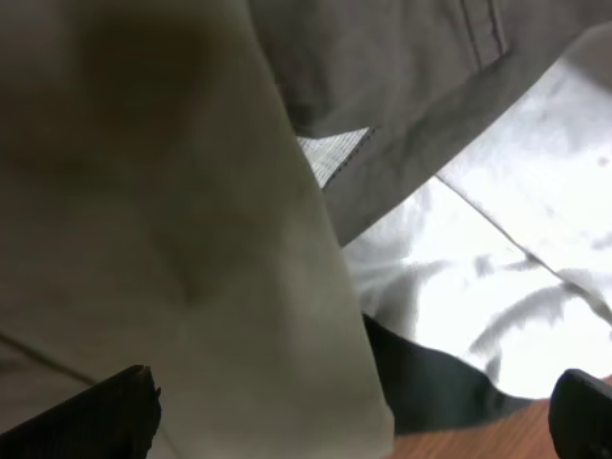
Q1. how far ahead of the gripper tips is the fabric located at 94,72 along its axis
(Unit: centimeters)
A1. 3.3 centimeters

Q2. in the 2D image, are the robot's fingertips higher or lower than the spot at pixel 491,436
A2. Higher

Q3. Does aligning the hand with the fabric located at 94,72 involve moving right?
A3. No

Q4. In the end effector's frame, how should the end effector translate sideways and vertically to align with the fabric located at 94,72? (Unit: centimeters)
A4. Left: 6.1 centimeters and up: 6.5 centimeters

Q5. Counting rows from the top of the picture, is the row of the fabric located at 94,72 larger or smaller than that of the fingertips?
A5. Smaller

